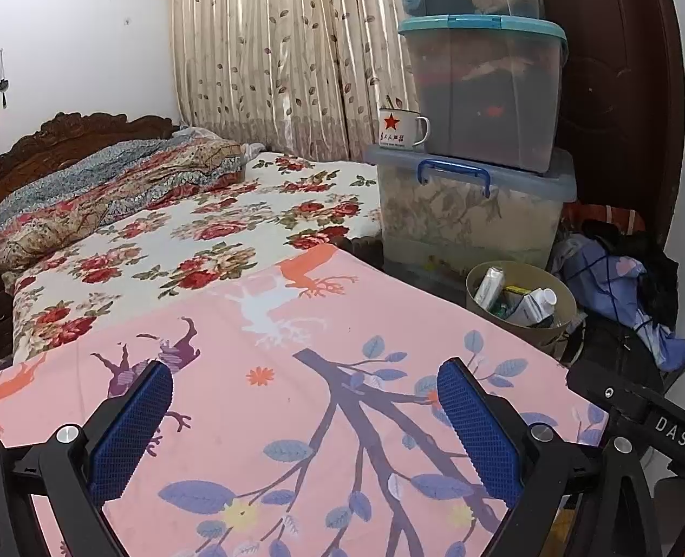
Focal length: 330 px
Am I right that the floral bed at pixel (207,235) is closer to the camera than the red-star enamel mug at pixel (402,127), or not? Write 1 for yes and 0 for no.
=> 0
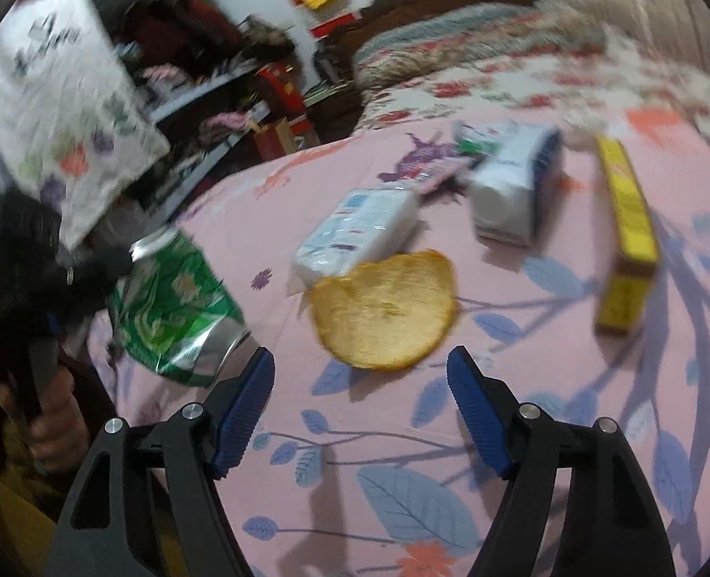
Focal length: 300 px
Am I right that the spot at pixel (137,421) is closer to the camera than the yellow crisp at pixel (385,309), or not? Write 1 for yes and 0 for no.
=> 0
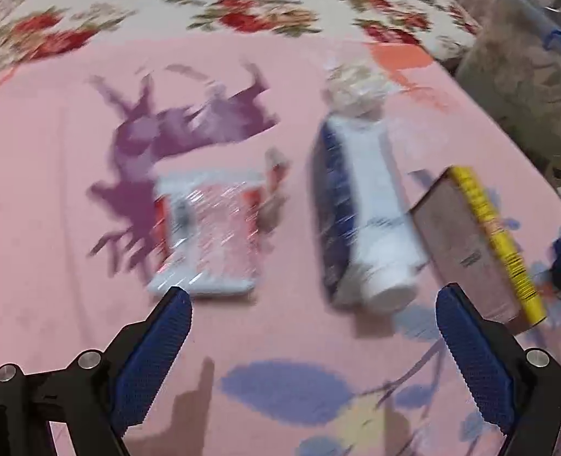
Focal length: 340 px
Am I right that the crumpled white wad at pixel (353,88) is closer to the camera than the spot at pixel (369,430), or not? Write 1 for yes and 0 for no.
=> 0
